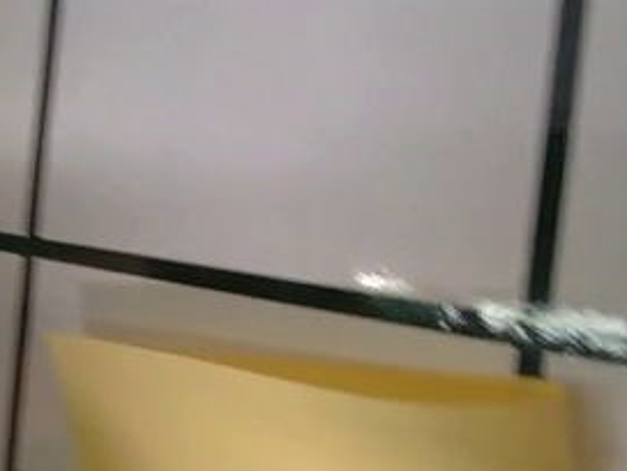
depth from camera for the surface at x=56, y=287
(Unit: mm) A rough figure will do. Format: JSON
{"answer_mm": 170}
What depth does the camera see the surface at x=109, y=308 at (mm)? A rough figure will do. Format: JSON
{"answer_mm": 163}
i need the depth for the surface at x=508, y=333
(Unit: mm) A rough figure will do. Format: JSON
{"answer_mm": 125}
